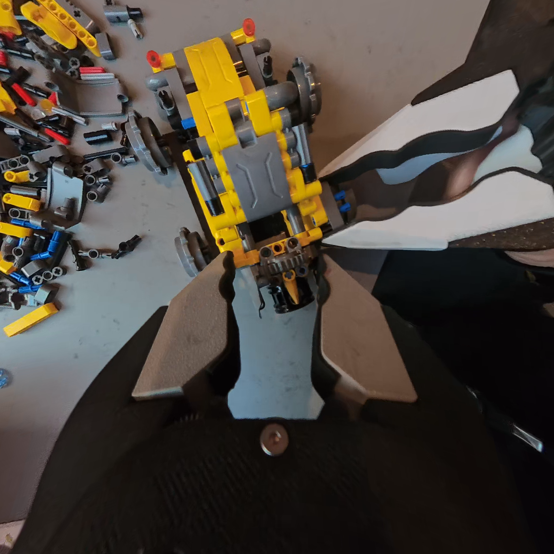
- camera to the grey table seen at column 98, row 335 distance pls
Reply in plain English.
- I'd estimate 19.0 cm.
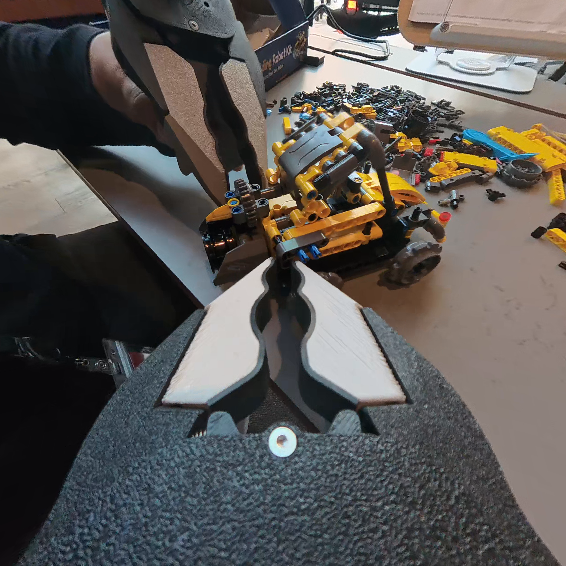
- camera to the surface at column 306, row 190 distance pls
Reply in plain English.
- I'd estimate 13.0 cm.
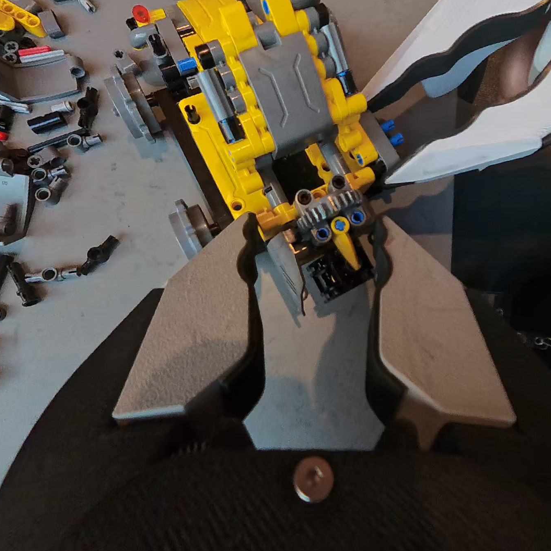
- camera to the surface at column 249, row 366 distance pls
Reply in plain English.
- I'd estimate 7.5 cm.
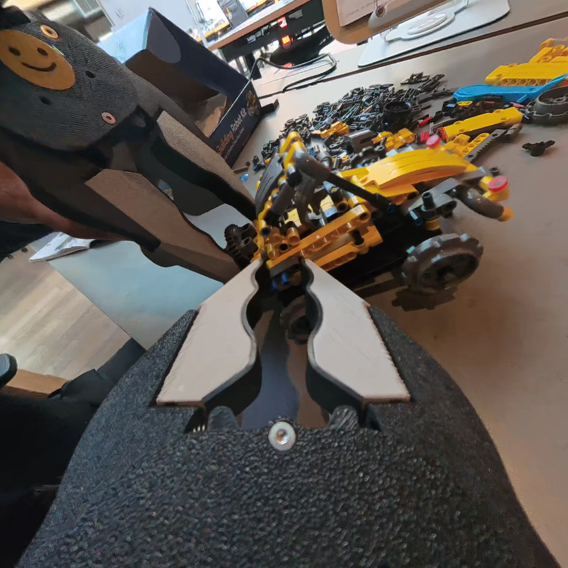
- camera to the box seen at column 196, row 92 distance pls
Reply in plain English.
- I'd estimate 44.0 cm.
